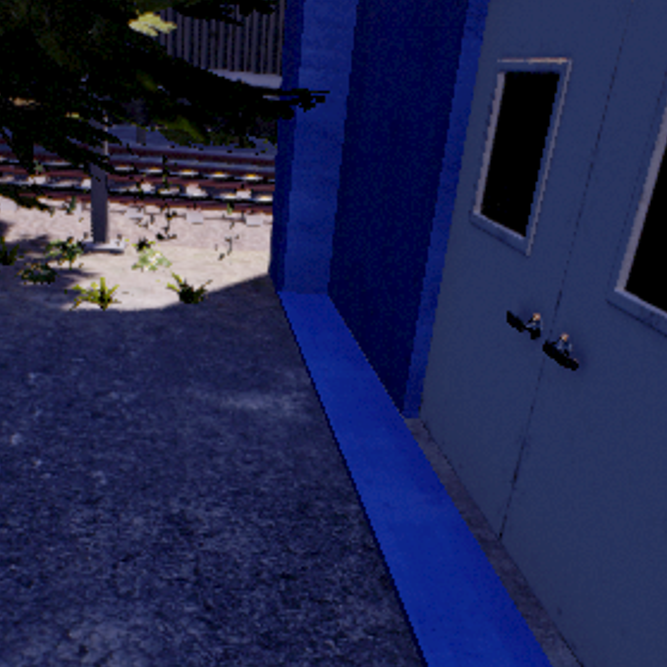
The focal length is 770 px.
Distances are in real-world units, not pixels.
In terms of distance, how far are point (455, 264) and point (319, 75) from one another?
3339mm

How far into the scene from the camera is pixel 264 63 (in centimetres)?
1411

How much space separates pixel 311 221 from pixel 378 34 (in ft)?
6.06

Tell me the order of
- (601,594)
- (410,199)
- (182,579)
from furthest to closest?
(410,199), (182,579), (601,594)

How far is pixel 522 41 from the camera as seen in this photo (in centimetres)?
393

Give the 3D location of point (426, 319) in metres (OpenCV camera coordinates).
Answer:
(0.57, -0.05, 4.88)

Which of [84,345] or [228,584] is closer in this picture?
[228,584]

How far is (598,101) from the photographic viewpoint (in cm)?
317

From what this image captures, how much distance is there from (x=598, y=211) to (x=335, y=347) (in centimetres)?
341

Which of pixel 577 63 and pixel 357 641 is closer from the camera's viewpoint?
pixel 357 641

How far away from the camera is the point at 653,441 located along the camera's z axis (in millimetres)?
2575

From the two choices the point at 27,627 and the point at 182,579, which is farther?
the point at 182,579

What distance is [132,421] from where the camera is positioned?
4.66 meters

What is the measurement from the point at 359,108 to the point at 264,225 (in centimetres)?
384

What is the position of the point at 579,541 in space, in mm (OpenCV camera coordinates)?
(967, 831, 2955)

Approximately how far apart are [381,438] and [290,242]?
3.38 meters

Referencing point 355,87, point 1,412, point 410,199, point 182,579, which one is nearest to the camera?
point 182,579

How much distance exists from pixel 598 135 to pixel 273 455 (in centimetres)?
237

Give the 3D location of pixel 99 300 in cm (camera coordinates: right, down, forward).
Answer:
(-206, -25, 677)

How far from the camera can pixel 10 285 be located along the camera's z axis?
7201 mm

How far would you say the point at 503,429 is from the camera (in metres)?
3.75

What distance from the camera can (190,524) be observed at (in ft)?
11.9

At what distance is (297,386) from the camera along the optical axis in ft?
18.1
